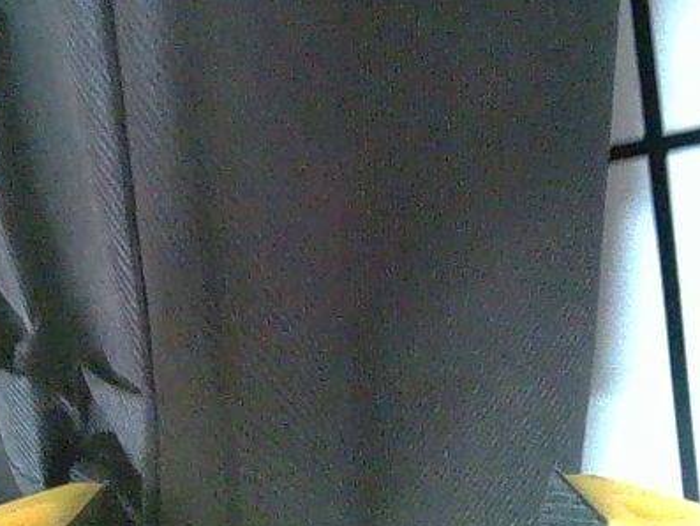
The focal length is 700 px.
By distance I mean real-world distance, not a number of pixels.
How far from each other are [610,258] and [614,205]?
1.1 cm

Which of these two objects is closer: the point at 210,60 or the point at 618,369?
the point at 210,60

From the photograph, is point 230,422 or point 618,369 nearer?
point 230,422

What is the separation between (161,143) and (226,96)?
0.033 feet

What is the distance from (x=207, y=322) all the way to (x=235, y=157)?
21 mm

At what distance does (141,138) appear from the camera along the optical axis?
84 millimetres

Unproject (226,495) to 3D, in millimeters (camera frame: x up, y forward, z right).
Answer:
(-31, 93, -17)

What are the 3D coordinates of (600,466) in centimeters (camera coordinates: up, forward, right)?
(-4.5, 15.5, 5.5)

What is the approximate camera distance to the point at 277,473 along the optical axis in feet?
0.32

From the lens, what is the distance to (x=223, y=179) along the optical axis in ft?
0.29

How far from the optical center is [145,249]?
86 millimetres

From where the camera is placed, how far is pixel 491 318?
11.2 centimetres

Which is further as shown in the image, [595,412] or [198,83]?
[595,412]

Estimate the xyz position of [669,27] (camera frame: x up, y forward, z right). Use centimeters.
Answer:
(4.5, 13.4, 6.0)

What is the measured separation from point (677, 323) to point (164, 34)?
0.11 meters

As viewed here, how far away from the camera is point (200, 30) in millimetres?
84

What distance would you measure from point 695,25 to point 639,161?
0.03 meters

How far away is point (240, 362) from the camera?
9.2cm

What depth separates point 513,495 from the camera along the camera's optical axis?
11.7 centimetres

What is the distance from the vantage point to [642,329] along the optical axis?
0.14 meters

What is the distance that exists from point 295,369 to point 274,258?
1.6cm
